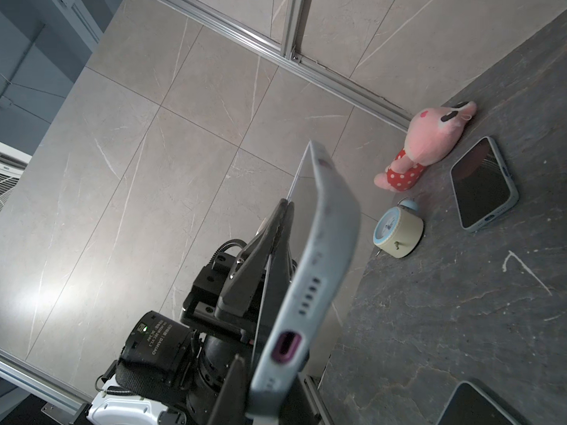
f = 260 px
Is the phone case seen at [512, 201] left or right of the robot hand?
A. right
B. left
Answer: A.
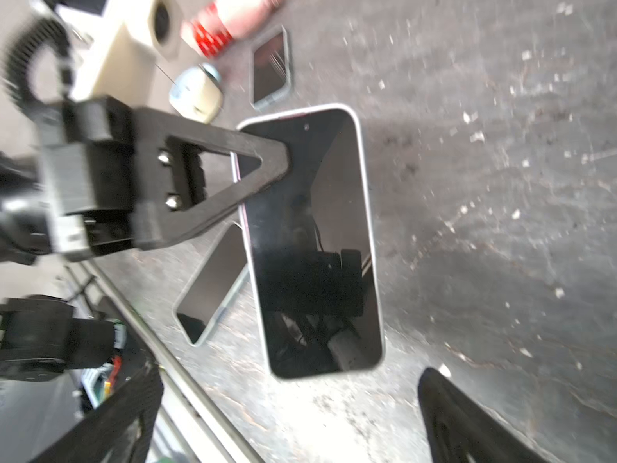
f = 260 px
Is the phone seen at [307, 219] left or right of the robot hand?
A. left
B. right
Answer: B.
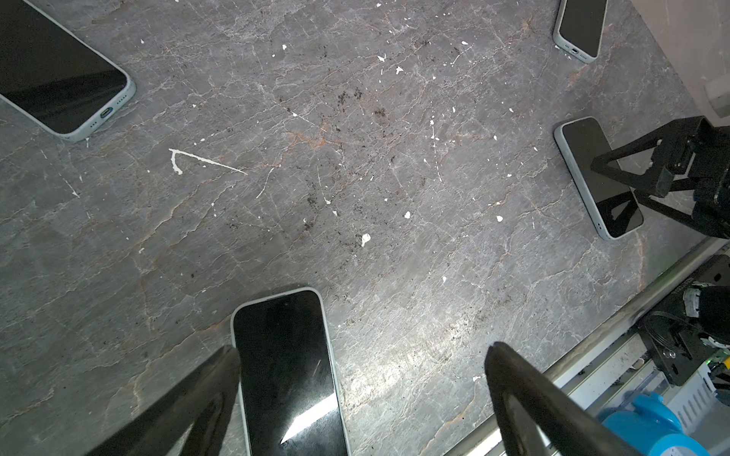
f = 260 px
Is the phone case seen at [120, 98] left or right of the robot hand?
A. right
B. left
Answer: B.
